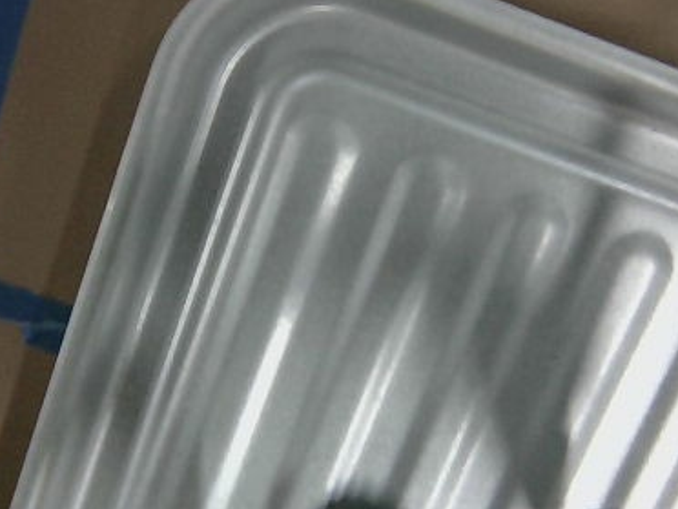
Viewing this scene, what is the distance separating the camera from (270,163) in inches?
5.82

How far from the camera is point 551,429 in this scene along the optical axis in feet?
0.519

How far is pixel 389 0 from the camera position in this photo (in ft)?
0.444

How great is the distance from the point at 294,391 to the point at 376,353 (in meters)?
0.017

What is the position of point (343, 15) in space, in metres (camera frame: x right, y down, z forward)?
(0.001, -0.040, 0.140)

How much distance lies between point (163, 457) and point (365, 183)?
65 millimetres

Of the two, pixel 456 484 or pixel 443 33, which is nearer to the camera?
pixel 443 33

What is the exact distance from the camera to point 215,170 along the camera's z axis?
0.483ft

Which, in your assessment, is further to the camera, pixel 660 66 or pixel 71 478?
pixel 71 478

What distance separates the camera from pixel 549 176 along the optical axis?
14.8cm

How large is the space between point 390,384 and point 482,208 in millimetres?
37

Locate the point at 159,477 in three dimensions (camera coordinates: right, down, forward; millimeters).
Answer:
(-34, 42, 161)

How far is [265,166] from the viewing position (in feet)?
0.486

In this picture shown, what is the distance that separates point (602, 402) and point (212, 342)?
0.240ft

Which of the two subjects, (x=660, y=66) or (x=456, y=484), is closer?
(x=660, y=66)

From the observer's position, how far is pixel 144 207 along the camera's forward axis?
0.469 feet

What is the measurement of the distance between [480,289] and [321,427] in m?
0.039

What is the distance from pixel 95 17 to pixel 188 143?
0.088 feet

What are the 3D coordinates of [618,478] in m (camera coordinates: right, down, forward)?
(0.053, 0.043, 0.160)

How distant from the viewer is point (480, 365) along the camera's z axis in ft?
0.511

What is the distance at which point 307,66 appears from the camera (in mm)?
144
